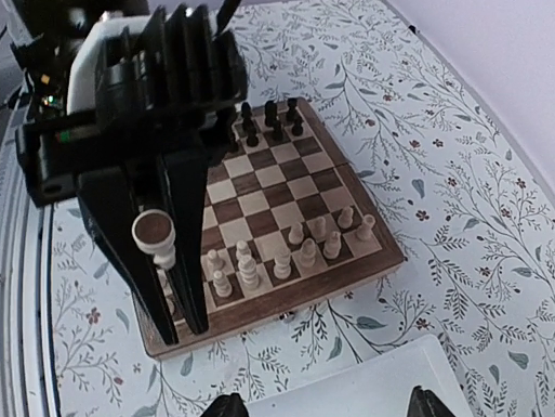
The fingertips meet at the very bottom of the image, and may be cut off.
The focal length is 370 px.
| end effector lateral offset to the board near 269,185 | Left by 5.7 centimeters |
| the small cream pawn near 364,233 separation from fingertips | 31.5 centimeters |
| end effector to the board near 269,185 axial | 34.4 centimeters |
